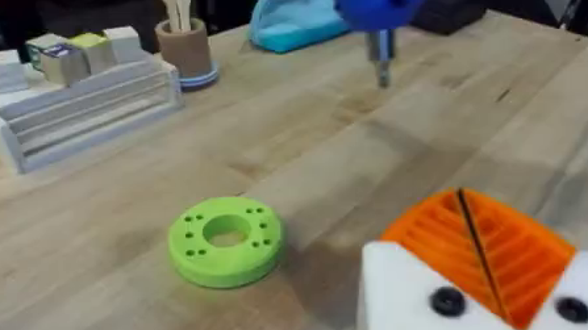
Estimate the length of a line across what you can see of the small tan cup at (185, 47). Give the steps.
Physical size ≈ 5.6 cm
Edge pixels: (162, 52), (208, 44)
Size in the image = √((208 − 162)² + (52 − 44)²) = 47 px
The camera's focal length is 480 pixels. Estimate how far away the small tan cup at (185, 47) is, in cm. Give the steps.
Distance from the camera = focal length × physical size / size in the image = 480 × 5.6 / 47 = 57.2 cm
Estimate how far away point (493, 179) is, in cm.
49.3
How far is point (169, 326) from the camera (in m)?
0.33
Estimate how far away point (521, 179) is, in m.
0.50
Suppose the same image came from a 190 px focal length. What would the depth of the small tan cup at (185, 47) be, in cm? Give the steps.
Distance from the camera = focal length × physical size / size in the image = 190 × 5.6 / 47 = 22.6 cm
